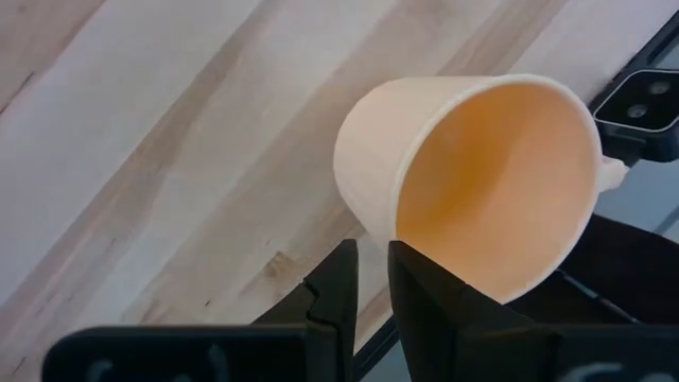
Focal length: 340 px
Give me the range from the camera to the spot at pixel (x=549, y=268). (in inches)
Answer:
roughly 5.1 inches
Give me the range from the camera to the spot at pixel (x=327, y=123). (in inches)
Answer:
roughly 7.3 inches
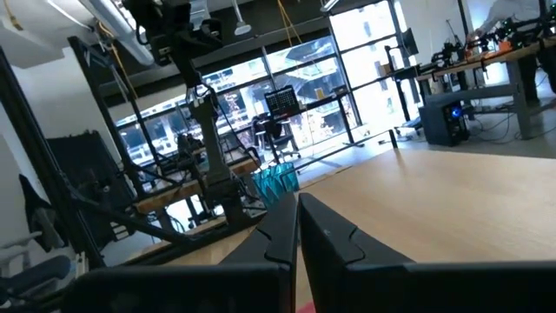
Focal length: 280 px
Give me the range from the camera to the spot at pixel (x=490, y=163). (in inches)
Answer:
roughly 11.5 inches
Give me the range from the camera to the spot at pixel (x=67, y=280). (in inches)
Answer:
roughly 82.7 inches
